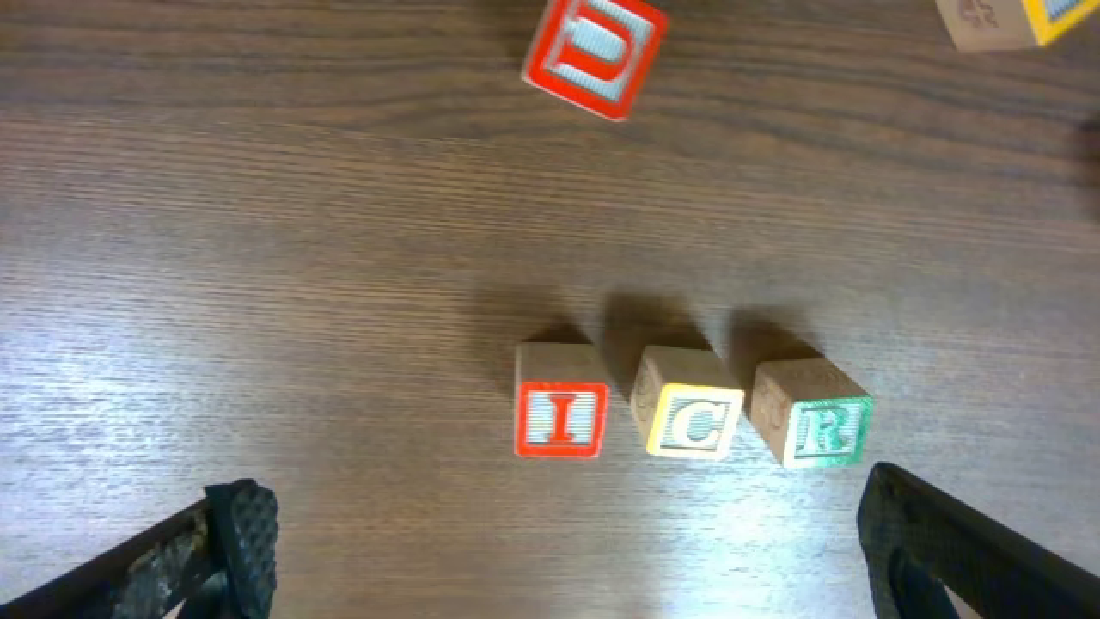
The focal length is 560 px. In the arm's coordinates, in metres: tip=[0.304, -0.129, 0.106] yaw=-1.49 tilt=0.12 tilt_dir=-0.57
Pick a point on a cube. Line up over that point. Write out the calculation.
Cube: pixel (562, 380)
Where the gripper would land: (525, 289)
Offset right in the picture ≈ 0.011 m
Offset up in the picture ≈ -0.023 m
Picture right, in the arm's axes = (cos(yaw), sin(yaw)) = (cos(-1.49), sin(-1.49)) = (0.081, -0.997)
Picture up, in the arm's axes = (-sin(yaw), cos(yaw)) = (0.997, 0.081)
Move = offset right × picture right + offset up × picture up = 0.011 × (0.081, -0.997) + (-0.023) × (0.997, 0.081) = (-0.022, -0.013) m
Goal = tip + move = (0.304, -0.129) + (-0.022, -0.013) = (0.282, -0.142) m
Length of the move = √((-0.022)² + (-0.013)²) = 0.026 m
Lined up already (within 0.02 m)? 0.026 ≥ 0.02, so no
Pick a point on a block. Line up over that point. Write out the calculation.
Block: pixel (690, 396)
Where the gripper would land: (525, 289)
Offset right in the picture ≈ 0.056 m
Offset up in the picture ≈ -0.030 m
Picture right, in the arm's axes = (cos(yaw), sin(yaw)) = (cos(-1.49), sin(-1.49)) = (0.081, -0.997)
Picture up, in the arm's axes = (-sin(yaw), cos(yaw)) = (0.997, 0.081)
Move = offset right × picture right + offset up × picture up = 0.056 × (0.081, -0.997) + (-0.030) × (0.997, 0.081) = (-0.025, -0.058) m
Goal = tip + move = (0.304, -0.129) + (-0.025, -0.058) = (0.279, -0.187) m
Length of the move = √((-0.025)² + (-0.058)²) = 0.063 m
Lined up already (within 0.02 m)? 0.063 ≥ 0.02, so no
